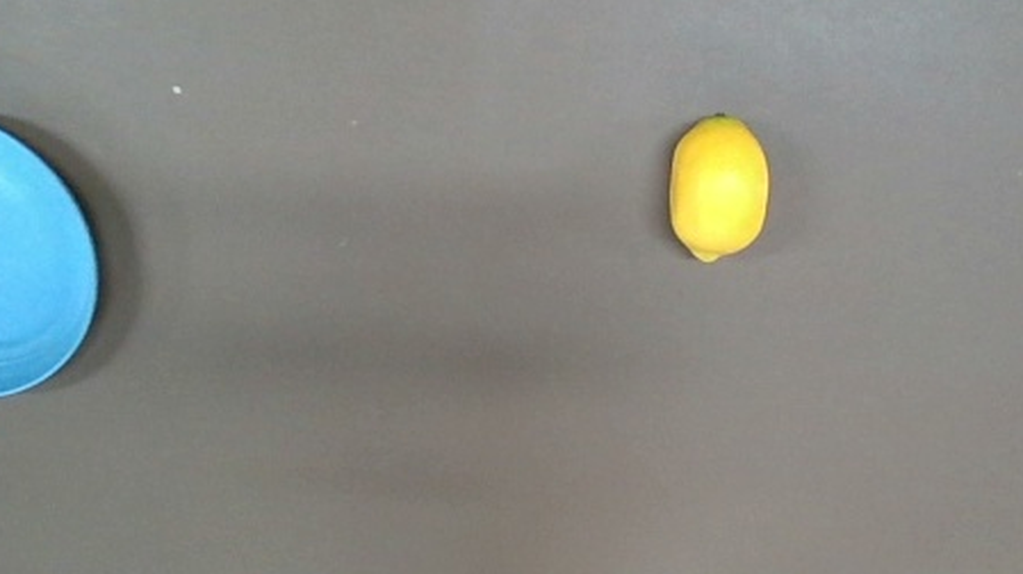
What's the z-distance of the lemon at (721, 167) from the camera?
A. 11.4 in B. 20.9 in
B
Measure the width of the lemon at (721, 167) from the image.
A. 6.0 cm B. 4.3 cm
A
